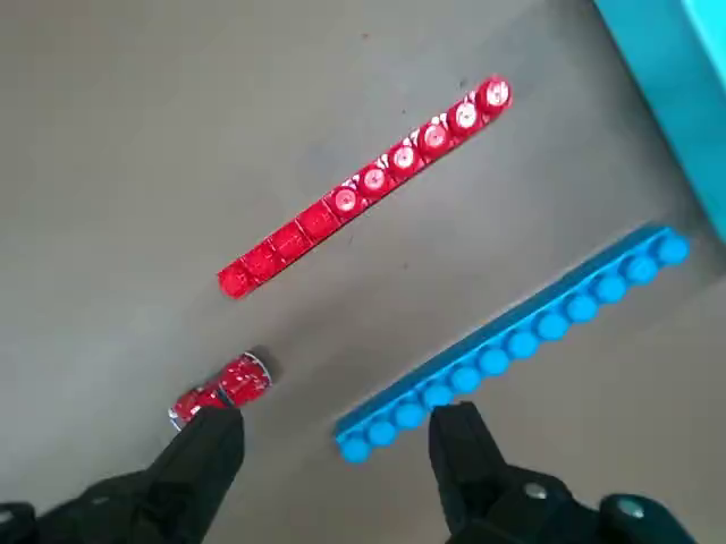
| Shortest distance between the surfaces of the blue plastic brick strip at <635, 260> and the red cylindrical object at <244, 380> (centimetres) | 7.9 centimetres |
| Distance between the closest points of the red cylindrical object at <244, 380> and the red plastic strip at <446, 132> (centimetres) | 6.9 centimetres |
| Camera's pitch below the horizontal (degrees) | 81° |
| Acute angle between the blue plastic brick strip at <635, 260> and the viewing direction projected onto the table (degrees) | 55° |
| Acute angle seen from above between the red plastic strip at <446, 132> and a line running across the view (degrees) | 35° |
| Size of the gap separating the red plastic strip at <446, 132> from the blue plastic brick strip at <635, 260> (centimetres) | 16.1 centimetres |
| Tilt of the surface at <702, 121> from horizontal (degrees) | 86° |
